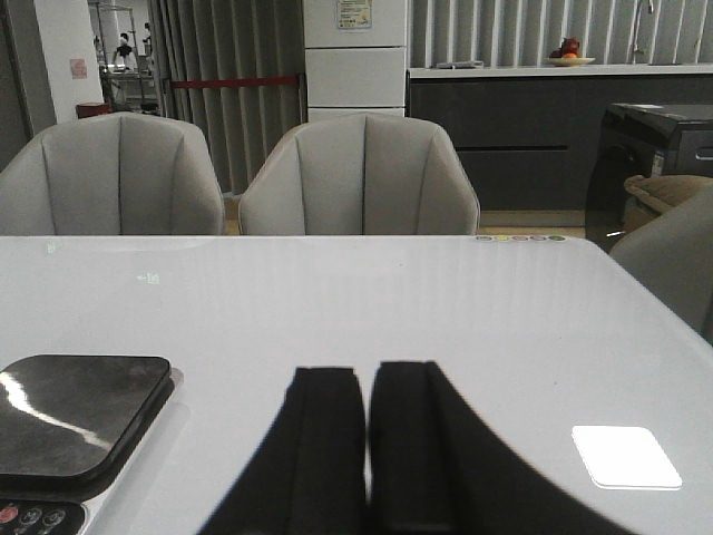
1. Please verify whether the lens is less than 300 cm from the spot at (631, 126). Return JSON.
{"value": true}
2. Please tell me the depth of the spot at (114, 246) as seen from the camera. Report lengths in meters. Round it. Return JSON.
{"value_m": 0.86}
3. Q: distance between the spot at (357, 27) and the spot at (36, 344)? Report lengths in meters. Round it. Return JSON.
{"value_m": 2.75}
